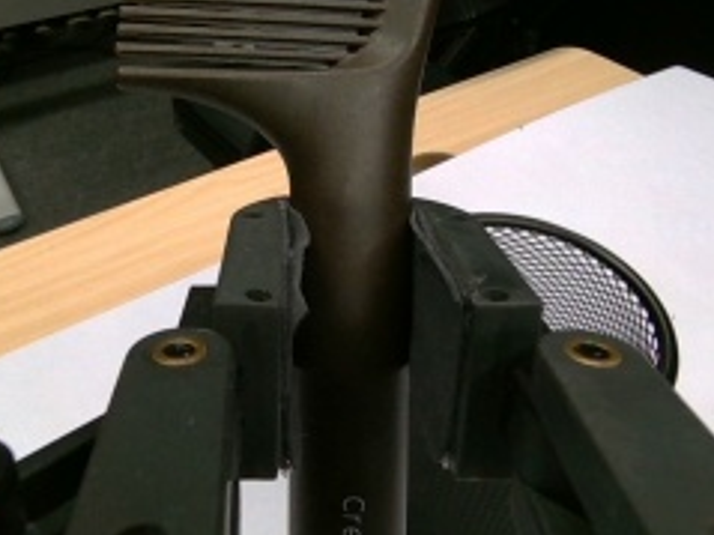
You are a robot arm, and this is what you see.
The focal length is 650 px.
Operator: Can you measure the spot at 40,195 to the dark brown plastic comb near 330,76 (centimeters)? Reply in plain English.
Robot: The straight-line distance between the spot at 40,195 and the dark brown plastic comb near 330,76 is 146.6 cm.
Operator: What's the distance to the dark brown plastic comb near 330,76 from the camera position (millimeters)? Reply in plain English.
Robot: From the lens, the dark brown plastic comb near 330,76 is about 95 mm away.
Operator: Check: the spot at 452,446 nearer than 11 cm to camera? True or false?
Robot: True
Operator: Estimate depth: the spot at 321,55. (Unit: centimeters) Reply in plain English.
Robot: The z-distance from the camera to the spot at 321,55 is 9.6 cm.
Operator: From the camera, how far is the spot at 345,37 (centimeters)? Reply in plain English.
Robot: The estimated depth of the spot at 345,37 from the camera is 9.6 cm.
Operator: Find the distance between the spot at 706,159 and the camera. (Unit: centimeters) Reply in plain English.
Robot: Seen from the camera, the spot at 706,159 lies at a depth of 45.4 cm.
